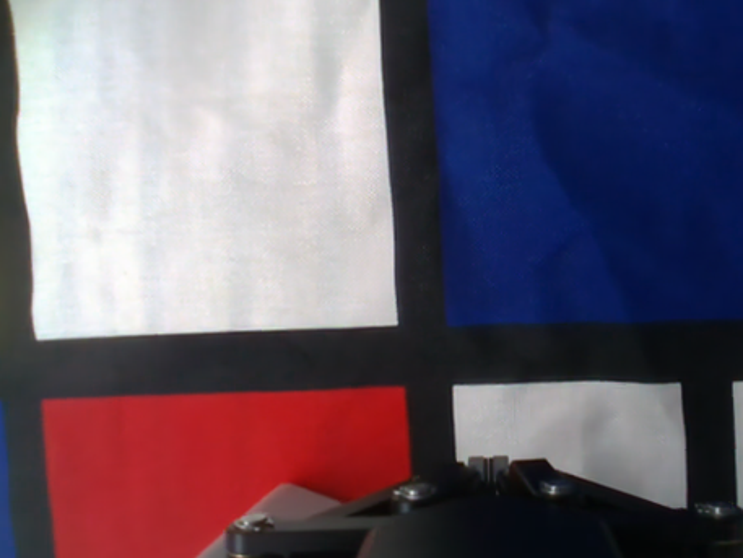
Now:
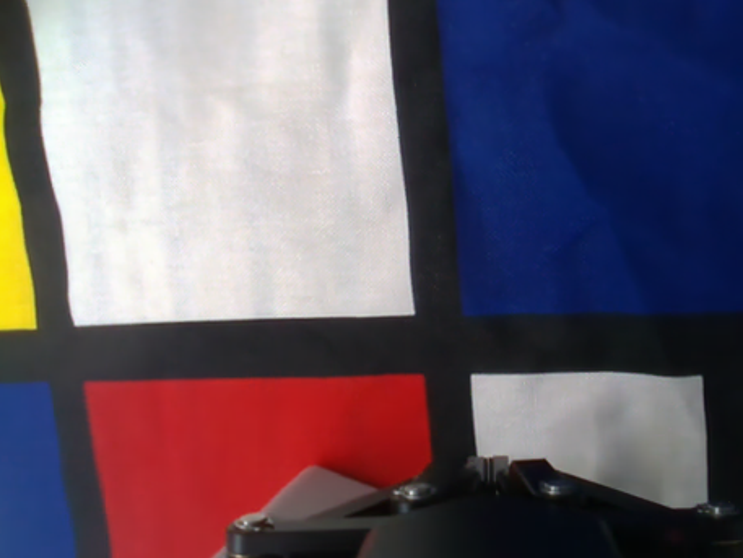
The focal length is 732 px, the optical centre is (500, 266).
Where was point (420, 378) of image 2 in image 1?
[401, 390]
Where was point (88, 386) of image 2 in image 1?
[46, 403]
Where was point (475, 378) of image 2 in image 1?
[457, 389]
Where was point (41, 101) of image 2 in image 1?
[19, 109]
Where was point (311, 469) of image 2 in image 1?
[283, 486]
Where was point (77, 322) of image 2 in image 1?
[40, 336]
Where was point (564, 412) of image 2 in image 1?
[547, 422]
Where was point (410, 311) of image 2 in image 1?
[393, 322]
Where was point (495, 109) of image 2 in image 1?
[482, 124]
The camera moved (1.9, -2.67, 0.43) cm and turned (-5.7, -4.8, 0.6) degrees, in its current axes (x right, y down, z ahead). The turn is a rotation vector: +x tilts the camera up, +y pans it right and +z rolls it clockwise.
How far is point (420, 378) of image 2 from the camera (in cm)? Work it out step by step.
Same point in image 1: (401, 390)
Lens distortion: small
Without the rotation = (401, 390) rotated by (5.7, 4.8, -0.6) degrees = (465, 316)
Disparity in y = 316 - 378 = -62 px
Pixels from centre = 316 - 266 = 50 px
Depth = (focal length × move down - pixels from centre × move ahead) / disparity = (732 × (-2.67) - 50 × 0.43) / (-62) = (-1954.44 - 21.5) / (-62) = -1975.94 / (-62) = 31.9 cm
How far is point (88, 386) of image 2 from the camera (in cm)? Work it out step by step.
Same point in image 1: (46, 403)
Lens distortion: small
Without the rotation = (46, 403) rotated by (5.7, 4.8, -0.6) degrees = (133, 328)
Disparity in y = 328 - 386 = -58 px
Pixels from centre = 328 - 266 = 62 px
Depth = (focal length × move down - pixels from centre × move ahead) / disparity = (732 × (-2.67) - 62 × 0.43) / (-58) = (-1954.44 - 26.66) / (-58) = -1981.1 / (-58) = 34.2 cm
